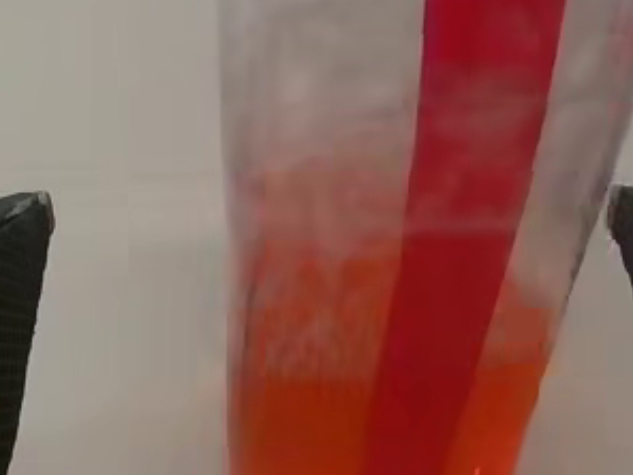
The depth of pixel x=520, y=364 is 12 centimetres.
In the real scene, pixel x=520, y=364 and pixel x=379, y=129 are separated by 5 centimetres, point to point.
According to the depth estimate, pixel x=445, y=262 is 10 centimetres from the camera.
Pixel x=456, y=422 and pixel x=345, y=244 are 4 centimetres apart.
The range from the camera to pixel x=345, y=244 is 9 centimetres.
